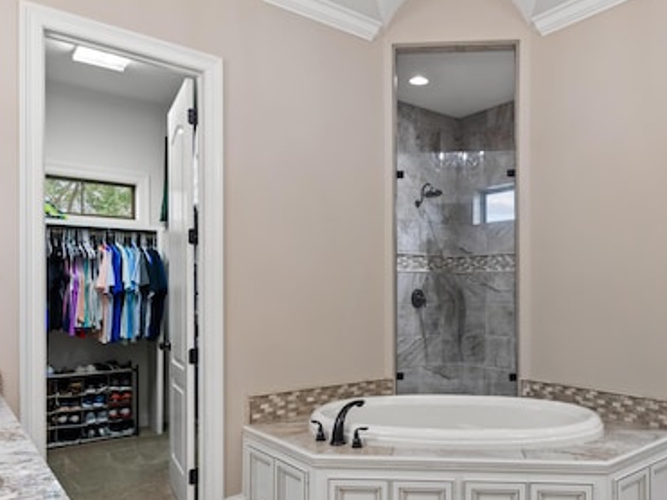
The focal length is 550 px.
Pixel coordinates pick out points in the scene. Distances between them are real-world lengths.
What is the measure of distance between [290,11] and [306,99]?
0.49m

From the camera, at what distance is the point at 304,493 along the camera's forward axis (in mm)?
2451

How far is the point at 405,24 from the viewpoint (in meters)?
3.54

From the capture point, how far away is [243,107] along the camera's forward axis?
3.13 m

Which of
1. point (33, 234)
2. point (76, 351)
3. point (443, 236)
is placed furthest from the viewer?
point (76, 351)

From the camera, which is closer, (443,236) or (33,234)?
(33,234)

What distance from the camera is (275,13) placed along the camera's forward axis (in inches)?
128

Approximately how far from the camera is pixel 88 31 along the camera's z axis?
272cm

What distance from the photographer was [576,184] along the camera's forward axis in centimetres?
307

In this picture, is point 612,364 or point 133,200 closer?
point 612,364

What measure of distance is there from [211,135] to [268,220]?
51cm

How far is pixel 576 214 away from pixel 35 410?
284 centimetres

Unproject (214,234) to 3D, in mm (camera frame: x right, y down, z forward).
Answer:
(-587, -69, 2980)

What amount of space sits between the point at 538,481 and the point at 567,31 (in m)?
2.57

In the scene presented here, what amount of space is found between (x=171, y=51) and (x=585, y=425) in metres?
2.71

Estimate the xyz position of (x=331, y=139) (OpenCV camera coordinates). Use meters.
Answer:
(0.01, -0.65, 3.39)

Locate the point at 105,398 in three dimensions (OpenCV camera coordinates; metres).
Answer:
(-1.86, 1.25, 4.88)

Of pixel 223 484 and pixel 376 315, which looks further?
pixel 376 315

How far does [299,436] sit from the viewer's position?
2.72m

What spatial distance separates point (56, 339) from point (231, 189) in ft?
9.19

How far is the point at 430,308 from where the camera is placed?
383 centimetres

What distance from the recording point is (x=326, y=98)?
3393mm

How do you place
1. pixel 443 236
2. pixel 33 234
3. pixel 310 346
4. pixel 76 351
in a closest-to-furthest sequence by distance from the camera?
pixel 33 234, pixel 310 346, pixel 443 236, pixel 76 351
